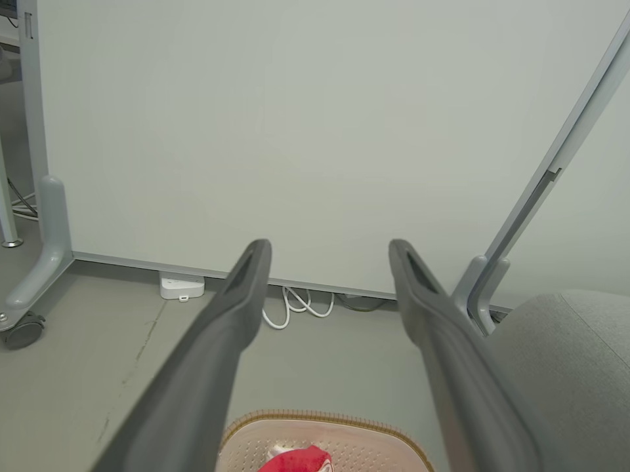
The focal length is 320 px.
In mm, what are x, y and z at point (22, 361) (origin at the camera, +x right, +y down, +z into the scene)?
(-492, 212, 560)

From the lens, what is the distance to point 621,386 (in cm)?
38.7

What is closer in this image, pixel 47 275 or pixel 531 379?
pixel 531 379

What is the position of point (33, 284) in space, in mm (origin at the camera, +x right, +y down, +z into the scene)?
(-512, 89, 607)

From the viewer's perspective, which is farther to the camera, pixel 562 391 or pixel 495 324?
pixel 495 324

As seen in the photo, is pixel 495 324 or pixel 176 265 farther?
pixel 495 324

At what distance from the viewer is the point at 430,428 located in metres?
0.624

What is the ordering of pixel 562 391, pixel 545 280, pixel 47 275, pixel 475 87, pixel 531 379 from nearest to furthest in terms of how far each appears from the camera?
pixel 562 391
pixel 531 379
pixel 475 87
pixel 47 275
pixel 545 280

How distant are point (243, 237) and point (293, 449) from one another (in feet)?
1.327

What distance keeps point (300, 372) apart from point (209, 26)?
64.8 centimetres

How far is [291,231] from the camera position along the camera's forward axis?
70.4 cm

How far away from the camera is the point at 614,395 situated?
1.272 ft

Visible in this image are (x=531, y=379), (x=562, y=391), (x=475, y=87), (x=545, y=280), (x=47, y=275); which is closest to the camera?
(x=562, y=391)

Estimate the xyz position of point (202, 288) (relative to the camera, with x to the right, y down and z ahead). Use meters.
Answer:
(-0.262, 0.121, 0.775)

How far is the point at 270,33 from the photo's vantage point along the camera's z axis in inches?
19.90

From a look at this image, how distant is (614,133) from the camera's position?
63.6cm

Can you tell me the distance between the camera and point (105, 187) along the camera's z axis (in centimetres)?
62.4

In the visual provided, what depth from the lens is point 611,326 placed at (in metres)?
0.453

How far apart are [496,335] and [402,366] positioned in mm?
228

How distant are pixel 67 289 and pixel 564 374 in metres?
0.940

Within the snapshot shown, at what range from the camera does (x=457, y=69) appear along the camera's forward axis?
55.0cm

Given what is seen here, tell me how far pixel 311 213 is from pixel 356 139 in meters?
0.181

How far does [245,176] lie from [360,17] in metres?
0.343
